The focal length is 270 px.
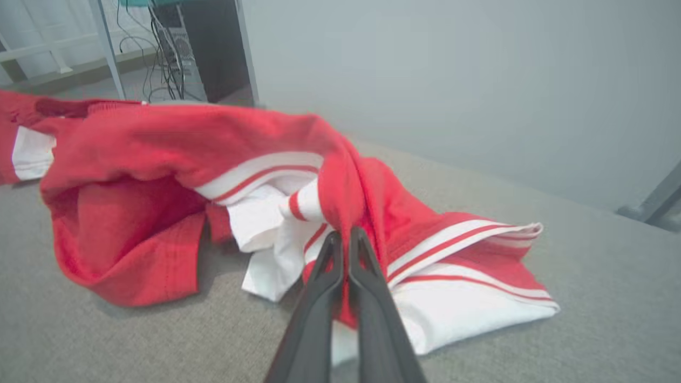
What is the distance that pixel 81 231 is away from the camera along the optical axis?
0.500 feet

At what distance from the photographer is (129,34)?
1342mm

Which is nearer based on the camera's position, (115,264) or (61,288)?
(115,264)

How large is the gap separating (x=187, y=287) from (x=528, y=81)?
556mm

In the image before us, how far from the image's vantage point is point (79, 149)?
13.8cm

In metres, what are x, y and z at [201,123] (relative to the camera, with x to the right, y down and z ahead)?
(-0.068, -0.033, 0.129)

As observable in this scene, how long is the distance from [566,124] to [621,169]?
0.127 metres

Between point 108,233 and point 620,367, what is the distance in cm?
31.5

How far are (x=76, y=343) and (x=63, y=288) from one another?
0.177ft

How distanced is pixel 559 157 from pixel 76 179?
0.650 metres

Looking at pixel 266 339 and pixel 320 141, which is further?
pixel 266 339

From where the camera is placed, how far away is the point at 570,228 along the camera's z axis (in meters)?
0.245

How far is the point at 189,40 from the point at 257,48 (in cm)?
44.7

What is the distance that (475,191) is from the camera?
286mm

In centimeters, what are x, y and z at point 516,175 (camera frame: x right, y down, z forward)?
(35.8, -3.2, 53.7)

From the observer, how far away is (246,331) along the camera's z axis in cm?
16.3

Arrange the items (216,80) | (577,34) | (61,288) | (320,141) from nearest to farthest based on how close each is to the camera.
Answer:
(320,141) < (61,288) < (577,34) < (216,80)

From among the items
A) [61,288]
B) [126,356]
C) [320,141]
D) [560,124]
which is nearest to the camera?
[320,141]

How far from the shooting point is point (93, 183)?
0.146 metres

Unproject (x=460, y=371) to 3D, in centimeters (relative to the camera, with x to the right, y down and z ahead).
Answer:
(6.8, 10.2, 14.8)

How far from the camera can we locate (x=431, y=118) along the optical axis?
0.557 metres

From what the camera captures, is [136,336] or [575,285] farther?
[575,285]

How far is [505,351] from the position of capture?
15.6cm
